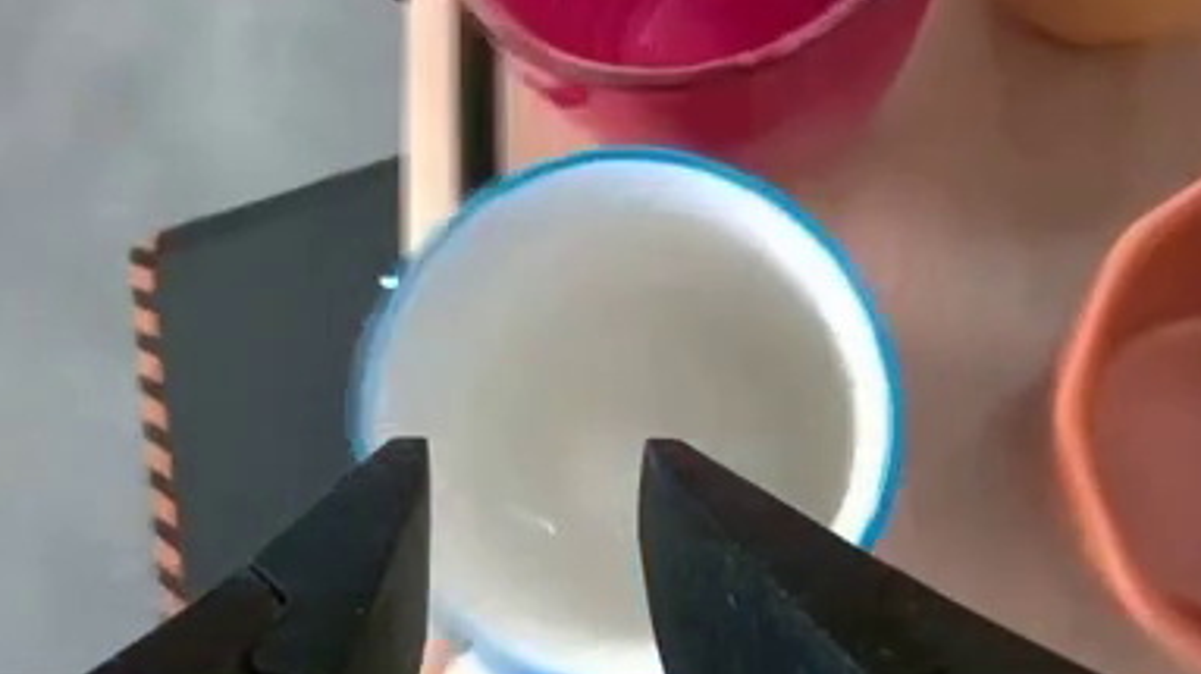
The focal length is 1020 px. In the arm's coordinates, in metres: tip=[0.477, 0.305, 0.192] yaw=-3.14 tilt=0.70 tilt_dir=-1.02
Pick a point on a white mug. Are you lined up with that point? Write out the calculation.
White mug: pixel (625, 305)
Where the gripper would land, going straight down: (751, 523)
Offset right in the picture ≈ -0.001 m
Offset up in the picture ≈ 0.029 m
Picture right, in the arm's axes = (cos(yaw), sin(yaw)) = (cos(-3.14), sin(-3.14)) = (-1.000, -0.002)
Picture up, in the arm's axes = (-sin(yaw), cos(yaw)) = (0.002, -1.000)
Move = offset right × picture right + offset up × picture up = -0.001 × (-1.000, -0.002) + 0.029 × (0.002, -1.000) = (0.001, -0.029) m
New position = tip + move = (0.477, 0.305) + (0.001, -0.029) = (0.478, 0.276) m
Distance to move = √(0.001² + (-0.029)²) = 0.029 m
Lined up (within 0.02 m)? 0.029 ≥ 0.02, so no
